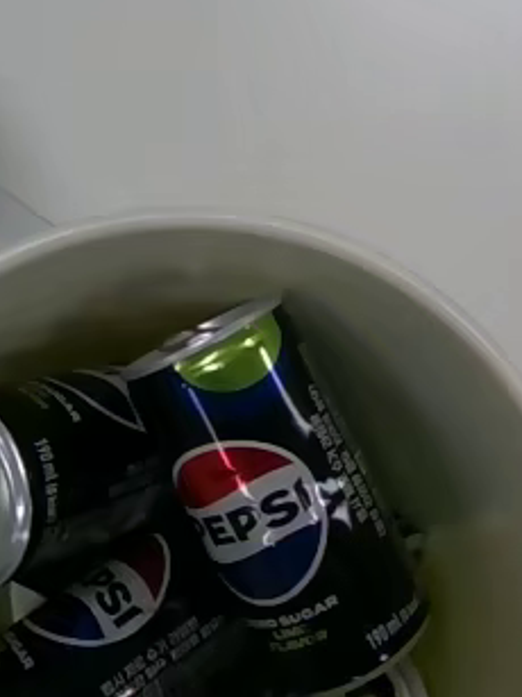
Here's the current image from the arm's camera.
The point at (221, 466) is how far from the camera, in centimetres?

24.6 cm from the camera.

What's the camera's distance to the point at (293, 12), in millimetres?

I'd estimate 487 mm.

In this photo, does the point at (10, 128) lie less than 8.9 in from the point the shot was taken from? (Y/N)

N

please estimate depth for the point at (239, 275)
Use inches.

9.8 in from the camera.

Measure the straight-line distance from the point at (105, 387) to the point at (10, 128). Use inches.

Estimated: 9.6 in.

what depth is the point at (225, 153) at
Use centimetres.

It's about 47.1 cm away.

